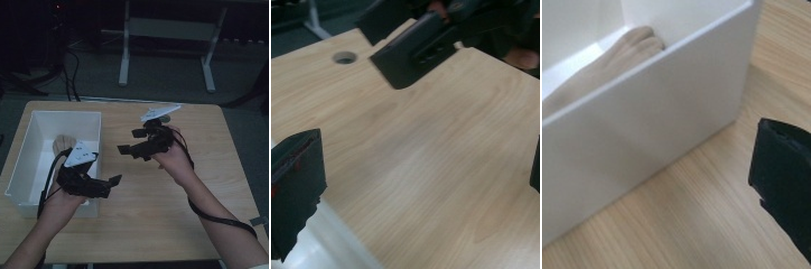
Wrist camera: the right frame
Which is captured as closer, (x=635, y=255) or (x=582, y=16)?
(x=635, y=255)

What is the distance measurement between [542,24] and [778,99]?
10.89 inches

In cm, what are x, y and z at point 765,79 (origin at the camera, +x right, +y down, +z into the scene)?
(9.6, -6.1, 37.0)

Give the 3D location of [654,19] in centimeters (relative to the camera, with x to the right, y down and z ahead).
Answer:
(-2.6, -13.2, 35.5)

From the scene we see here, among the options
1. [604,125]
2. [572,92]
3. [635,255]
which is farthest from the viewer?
[572,92]

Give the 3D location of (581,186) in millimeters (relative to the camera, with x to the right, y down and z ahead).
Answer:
(-74, 41, 233)

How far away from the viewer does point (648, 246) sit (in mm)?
267

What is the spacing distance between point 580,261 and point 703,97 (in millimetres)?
172

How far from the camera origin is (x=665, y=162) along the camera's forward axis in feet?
0.981

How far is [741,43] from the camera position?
241 mm

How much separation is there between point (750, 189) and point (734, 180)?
0.048ft

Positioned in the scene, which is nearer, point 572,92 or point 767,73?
point 572,92

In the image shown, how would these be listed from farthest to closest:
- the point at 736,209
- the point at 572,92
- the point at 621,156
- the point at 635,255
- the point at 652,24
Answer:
the point at 652,24 → the point at 572,92 → the point at 736,209 → the point at 635,255 → the point at 621,156

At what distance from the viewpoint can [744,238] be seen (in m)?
0.273

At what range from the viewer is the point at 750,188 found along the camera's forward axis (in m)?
0.298

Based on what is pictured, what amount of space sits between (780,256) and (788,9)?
0.317 m

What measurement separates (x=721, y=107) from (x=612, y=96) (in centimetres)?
13.3

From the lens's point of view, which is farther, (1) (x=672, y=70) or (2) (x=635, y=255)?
(2) (x=635, y=255)

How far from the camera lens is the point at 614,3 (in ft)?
1.274

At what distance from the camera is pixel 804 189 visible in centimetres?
8.2

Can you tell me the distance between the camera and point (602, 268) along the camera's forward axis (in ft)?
0.839

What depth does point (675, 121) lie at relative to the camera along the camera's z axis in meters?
0.257

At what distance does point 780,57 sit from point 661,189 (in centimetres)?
21.3
